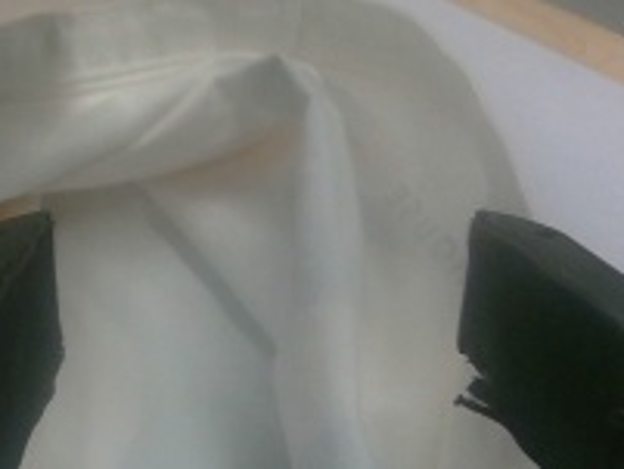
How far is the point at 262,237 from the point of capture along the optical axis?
257 millimetres

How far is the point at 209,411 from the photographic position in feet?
0.74

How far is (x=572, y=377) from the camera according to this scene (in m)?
0.08

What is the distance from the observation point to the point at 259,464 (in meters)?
0.22

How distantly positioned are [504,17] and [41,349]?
483mm

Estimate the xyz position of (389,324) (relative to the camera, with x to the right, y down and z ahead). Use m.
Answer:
(0.026, 0.031, 0.243)

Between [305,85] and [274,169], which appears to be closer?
[305,85]

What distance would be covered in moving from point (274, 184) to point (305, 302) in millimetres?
87

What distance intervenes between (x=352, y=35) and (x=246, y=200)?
0.07 meters

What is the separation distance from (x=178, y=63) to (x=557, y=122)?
9.18 inches

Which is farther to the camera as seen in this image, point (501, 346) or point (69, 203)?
point (69, 203)

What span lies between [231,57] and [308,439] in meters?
0.14

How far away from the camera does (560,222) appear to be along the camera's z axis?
0.33 metres

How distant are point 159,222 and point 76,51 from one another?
80mm

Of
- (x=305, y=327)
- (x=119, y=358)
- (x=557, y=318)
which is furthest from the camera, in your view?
(x=119, y=358)

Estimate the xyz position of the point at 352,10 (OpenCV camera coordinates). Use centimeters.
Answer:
(1.3, -7.9, 24.0)

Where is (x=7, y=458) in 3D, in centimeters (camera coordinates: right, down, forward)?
(-3.5, 2.6, 7.5)

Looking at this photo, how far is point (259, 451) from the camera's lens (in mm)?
221

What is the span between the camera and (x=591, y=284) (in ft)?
0.27

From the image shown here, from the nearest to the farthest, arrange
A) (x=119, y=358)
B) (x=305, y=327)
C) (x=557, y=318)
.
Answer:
1. (x=557, y=318)
2. (x=305, y=327)
3. (x=119, y=358)

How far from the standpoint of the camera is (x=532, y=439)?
8.8cm

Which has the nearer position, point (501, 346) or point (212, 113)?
point (501, 346)

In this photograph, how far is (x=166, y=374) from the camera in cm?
23.3
